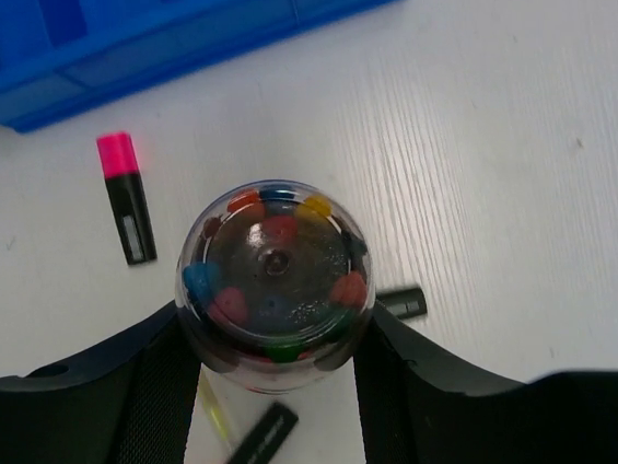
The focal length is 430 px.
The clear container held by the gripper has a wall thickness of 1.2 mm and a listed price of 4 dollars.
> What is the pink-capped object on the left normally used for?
Writing or marking
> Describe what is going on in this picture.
A black gripper holds a clear, round container with colourful pieces visible inside it, above a pale table. Around it lie a black marker-like object with a pink end, other dark objects and a thin yellowish stick. Part of a blue plastic container shows at the top left.
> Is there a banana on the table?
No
> Which of the spot at (160, 340) and the spot at (594, 432) is the camera farther from?
The farther one is the spot at (160, 340).
> Tell me the distance between the camera and the spot at (598, 166). Answer in centimetres.
Around 31.2cm.
> Please tell me the depth of the spot at (339, 109) as seen from the camera. Answer in centimetres.
It's about 32.8cm away.
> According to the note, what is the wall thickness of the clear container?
1.2 mm
> Please tell me the depth of the point near (277, 278) as seen from the camera. Answer in centimetres.
I'd estimate 9.0cm.
